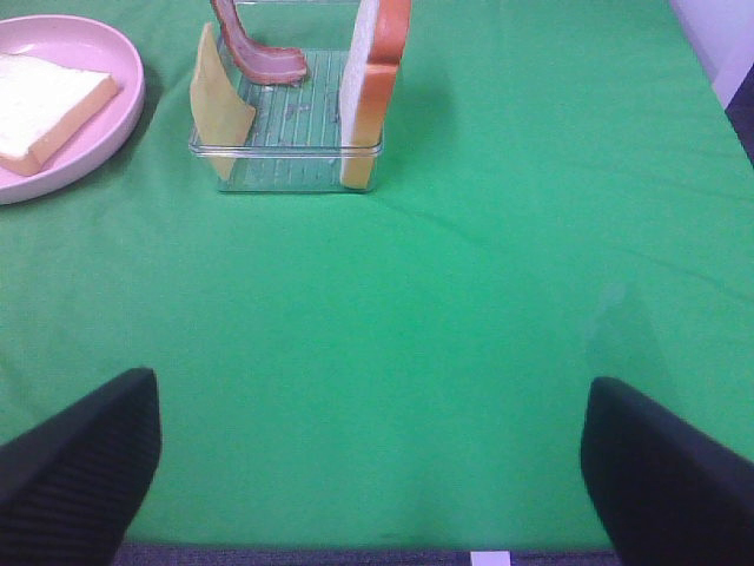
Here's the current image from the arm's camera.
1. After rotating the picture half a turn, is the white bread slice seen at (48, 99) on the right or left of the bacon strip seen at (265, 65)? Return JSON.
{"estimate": "right"}
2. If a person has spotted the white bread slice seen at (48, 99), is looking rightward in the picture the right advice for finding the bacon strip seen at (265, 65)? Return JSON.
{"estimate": "yes"}
